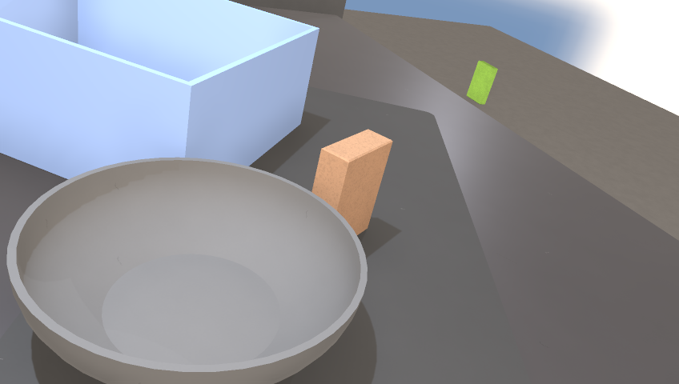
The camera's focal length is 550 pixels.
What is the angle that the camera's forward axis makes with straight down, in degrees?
61 deg
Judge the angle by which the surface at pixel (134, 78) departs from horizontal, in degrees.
90 deg
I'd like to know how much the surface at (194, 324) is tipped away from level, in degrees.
0 deg
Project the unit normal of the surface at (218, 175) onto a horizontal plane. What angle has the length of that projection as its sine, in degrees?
80 deg
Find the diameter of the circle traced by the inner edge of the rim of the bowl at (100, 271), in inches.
5.3 inches
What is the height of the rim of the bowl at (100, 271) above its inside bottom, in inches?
1.5 inches
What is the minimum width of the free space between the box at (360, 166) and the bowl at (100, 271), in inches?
0.5 inches
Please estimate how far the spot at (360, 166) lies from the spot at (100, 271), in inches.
5.4 inches
